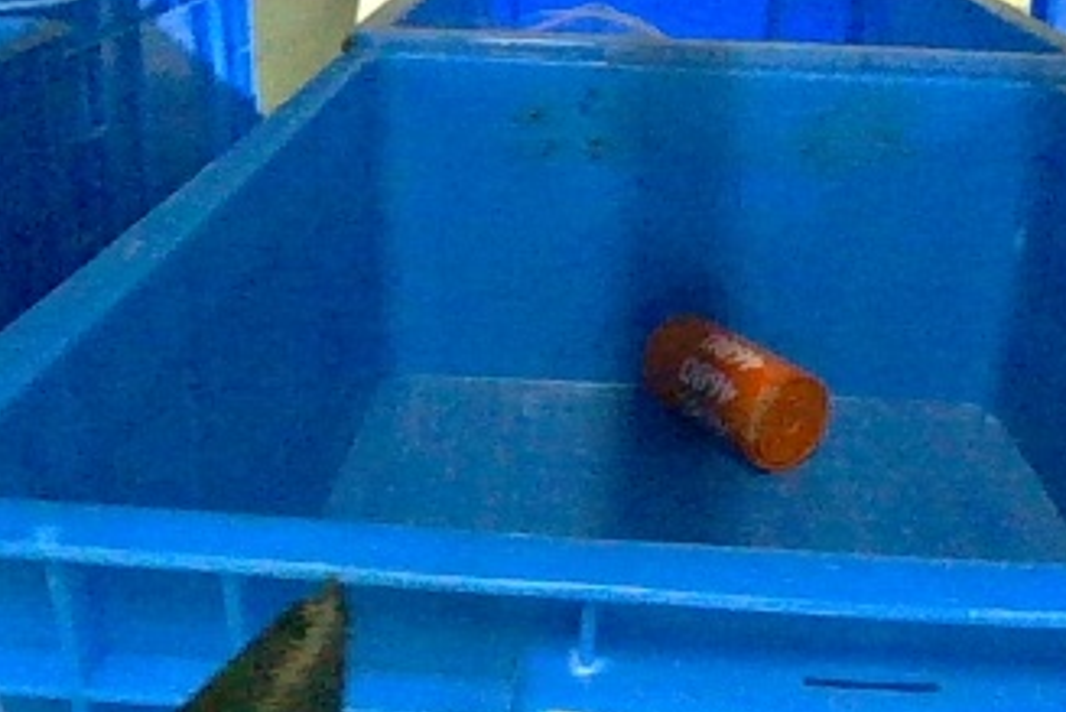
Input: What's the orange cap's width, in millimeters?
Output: Approximately 40 millimeters.
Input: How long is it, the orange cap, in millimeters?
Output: Approximately 91 millimeters.
